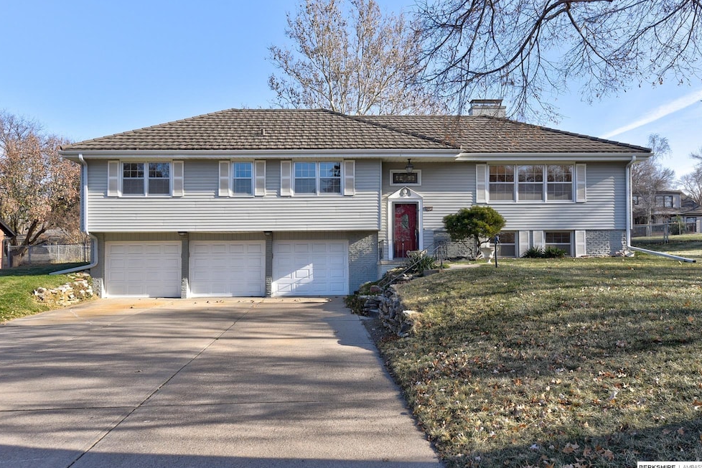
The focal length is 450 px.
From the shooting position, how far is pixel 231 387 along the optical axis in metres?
5.62

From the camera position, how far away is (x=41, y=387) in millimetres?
5746

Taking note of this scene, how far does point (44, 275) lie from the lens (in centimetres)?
1540

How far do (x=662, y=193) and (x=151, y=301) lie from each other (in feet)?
210

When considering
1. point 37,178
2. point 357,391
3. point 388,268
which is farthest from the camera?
point 37,178

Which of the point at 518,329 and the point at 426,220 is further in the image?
the point at 426,220

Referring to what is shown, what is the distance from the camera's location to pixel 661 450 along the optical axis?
10.5ft

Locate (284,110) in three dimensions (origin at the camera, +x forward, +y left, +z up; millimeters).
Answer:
(18804, 2751, 5101)

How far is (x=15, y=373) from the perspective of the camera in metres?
6.38

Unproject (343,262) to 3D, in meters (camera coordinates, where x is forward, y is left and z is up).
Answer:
(16.38, 0.27, -1.03)

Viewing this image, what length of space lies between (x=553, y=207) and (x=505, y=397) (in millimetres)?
14061

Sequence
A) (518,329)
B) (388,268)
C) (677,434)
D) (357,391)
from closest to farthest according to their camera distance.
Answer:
(677,434) → (357,391) → (518,329) → (388,268)

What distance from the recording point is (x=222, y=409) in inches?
193

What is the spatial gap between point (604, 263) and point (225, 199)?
39.9 feet

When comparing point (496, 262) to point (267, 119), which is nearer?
point (496, 262)

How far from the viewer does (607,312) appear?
6701 mm

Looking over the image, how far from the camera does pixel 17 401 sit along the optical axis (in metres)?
5.24

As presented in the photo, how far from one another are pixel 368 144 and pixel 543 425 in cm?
1282

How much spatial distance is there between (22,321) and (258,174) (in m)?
7.97

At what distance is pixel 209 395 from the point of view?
5333 millimetres

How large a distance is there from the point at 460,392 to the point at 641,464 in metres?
2.02

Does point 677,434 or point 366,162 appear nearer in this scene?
point 677,434

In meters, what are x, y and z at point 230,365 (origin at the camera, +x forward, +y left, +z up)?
(6.62, 1.77, -1.93)
